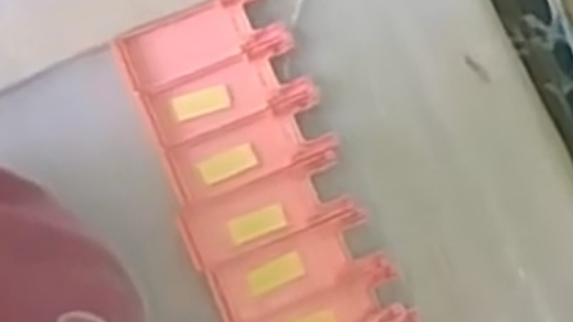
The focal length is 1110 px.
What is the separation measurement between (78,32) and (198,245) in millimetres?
155

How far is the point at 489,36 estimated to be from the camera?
70.8cm

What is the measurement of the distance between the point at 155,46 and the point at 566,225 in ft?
0.907

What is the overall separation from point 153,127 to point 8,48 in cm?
10.4

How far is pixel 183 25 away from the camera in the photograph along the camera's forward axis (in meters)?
0.702

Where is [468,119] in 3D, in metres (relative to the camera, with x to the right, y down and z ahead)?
(0.112, -0.026, 0.692)

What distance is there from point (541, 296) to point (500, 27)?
0.562 feet

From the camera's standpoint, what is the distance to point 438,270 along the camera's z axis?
0.678 m

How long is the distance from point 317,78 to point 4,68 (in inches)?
7.68

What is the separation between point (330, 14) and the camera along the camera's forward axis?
27.81 inches

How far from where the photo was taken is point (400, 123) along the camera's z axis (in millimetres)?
692

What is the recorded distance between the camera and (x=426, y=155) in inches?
27.05

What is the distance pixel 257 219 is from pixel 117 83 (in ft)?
0.401

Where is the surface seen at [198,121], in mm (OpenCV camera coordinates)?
(-55, -25, 694)

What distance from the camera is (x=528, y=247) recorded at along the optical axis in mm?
679

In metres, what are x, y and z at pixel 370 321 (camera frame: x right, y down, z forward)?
(0.050, 0.095, 0.663)

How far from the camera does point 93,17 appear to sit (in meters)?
0.699

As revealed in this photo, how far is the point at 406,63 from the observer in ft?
2.299
